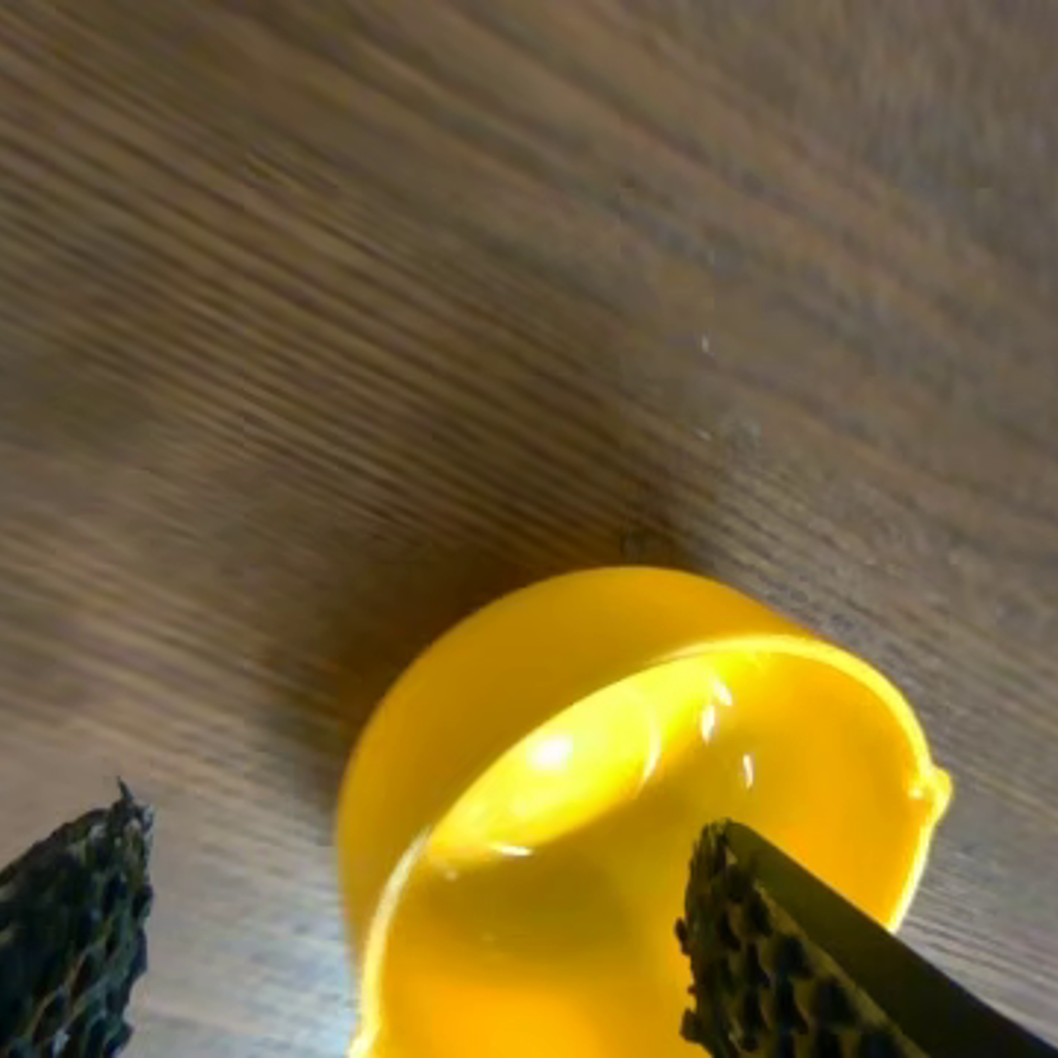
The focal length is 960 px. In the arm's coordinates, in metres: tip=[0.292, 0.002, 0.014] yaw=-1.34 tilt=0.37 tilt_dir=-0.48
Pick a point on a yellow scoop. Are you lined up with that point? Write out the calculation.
Yellow scoop: pixel (539, 794)
Where the gripper would land: (374, 761)
Offset right in the picture: about 0.020 m
Offset up in the picture: about -0.006 m
Picture right, in the arm's axes = (cos(yaw), sin(yaw)) = (cos(-1.34), sin(-1.34)) = (0.229, -0.973)
Picture up, in the arm's axes = (-sin(yaw), cos(yaw)) = (0.973, 0.229)
Move = offset right * picture right + offset up * picture up = 0.020 * (0.229, -0.973) + (-0.006) * (0.973, 0.229) = (-0.001, -0.021) m
Goal = tip + move = (0.292, 0.002) + (-0.001, -0.021) = (0.291, -0.019) m
Distance to move = sqrt((-0.001)^2 + (-0.021)^2) = 0.021 m
Lined up (within 0.02 m)? 0.021 >= 0.02, so no
